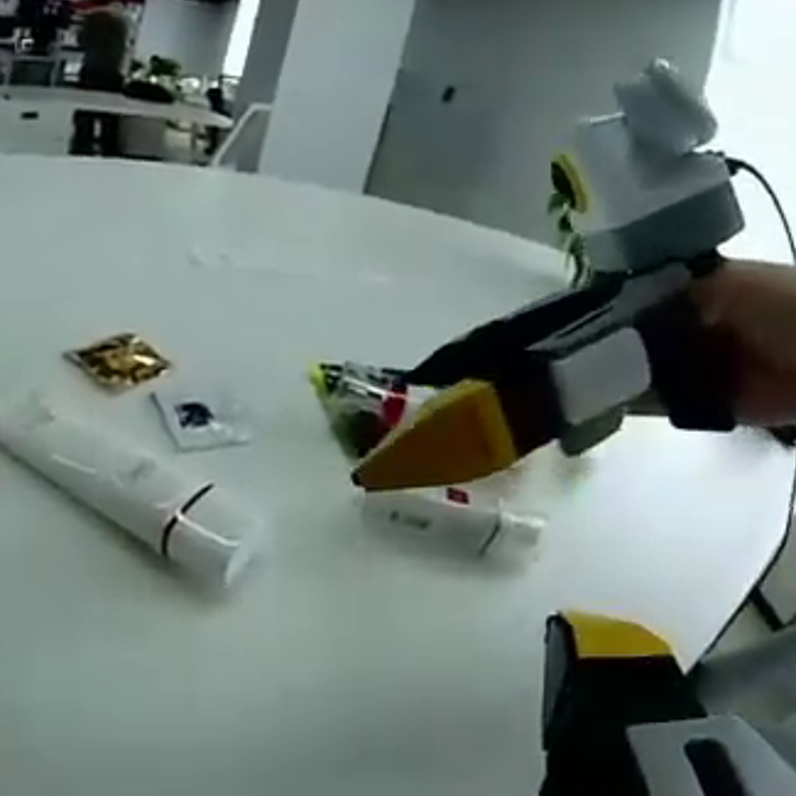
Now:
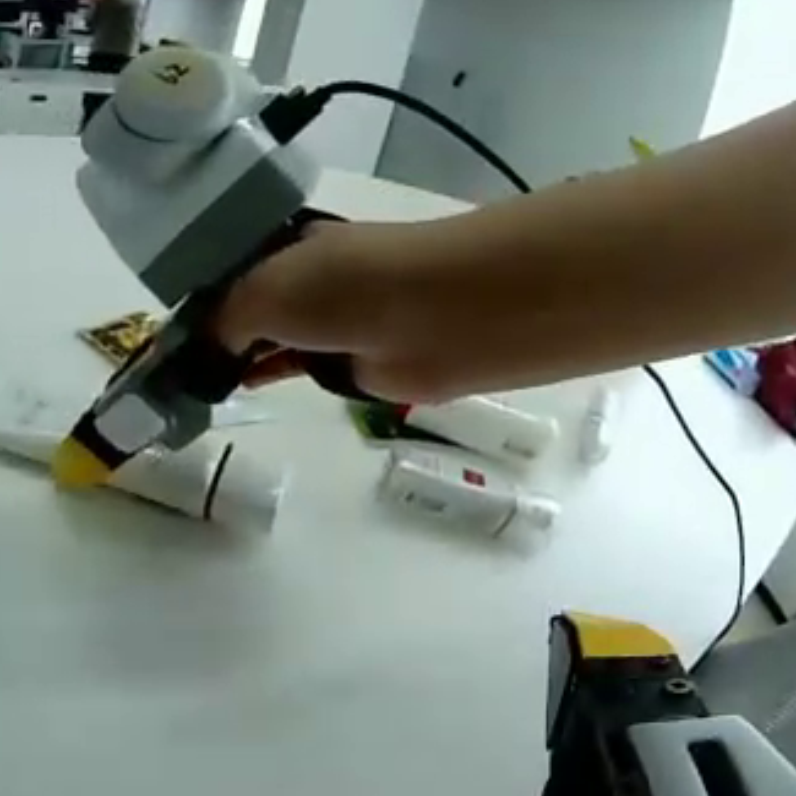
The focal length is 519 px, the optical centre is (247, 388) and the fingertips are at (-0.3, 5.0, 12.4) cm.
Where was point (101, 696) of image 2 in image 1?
[102, 708]
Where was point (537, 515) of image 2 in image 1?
[522, 531]
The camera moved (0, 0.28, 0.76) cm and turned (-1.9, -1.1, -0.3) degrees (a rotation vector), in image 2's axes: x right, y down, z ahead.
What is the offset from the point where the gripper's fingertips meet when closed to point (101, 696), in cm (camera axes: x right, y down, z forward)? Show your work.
Same point in image 1: (102, 708)
Lens distortion: too large to triangulate
Estimated depth ≈ 17.5 cm
Right of the camera ≈ -5.8 cm
Down from the camera ≈ 12.3 cm
Offset = (right, down, depth) - fingertips = (-5.8, 12.3, 17.5) - (-0.3, 5.0, 12.4) = (-5.5, 7.3, 5.1) cm
Between the fingers? no
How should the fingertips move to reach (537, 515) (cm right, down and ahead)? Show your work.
Same point in image 1: (522, 531)
Lens distortion: too large to triangulate
Estimated depth ≈ 27.8 cm
Right of the camera ≈ 18.0 cm
Down from the camera ≈ 7.9 cm
Offset = (right, down, depth) - fingertips = (18.0, 7.9, 27.8) - (-0.3, 5.0, 12.4) = (18.3, 2.9, 15.4) cm
Between the fingers? no
